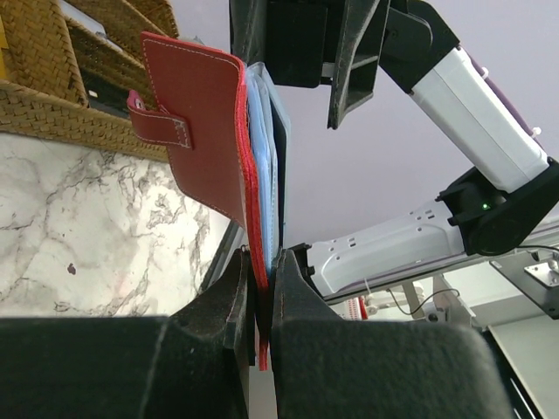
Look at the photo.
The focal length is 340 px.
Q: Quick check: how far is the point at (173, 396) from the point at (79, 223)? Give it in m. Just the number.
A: 0.319
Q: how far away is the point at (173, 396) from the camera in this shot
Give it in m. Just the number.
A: 0.039
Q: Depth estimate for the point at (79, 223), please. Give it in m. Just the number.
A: 0.308
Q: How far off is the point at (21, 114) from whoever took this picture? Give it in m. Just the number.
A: 0.246
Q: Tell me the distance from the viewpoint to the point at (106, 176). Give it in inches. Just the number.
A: 14.3
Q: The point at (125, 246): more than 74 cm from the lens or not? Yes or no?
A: no
